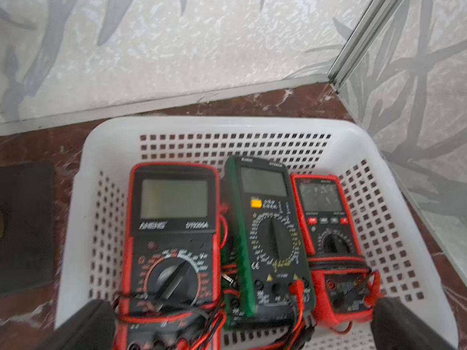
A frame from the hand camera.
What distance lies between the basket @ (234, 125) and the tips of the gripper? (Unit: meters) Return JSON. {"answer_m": 0.244}
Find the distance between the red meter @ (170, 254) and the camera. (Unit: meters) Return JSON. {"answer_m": 0.245}
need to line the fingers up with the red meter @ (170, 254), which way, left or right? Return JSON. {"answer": "left"}
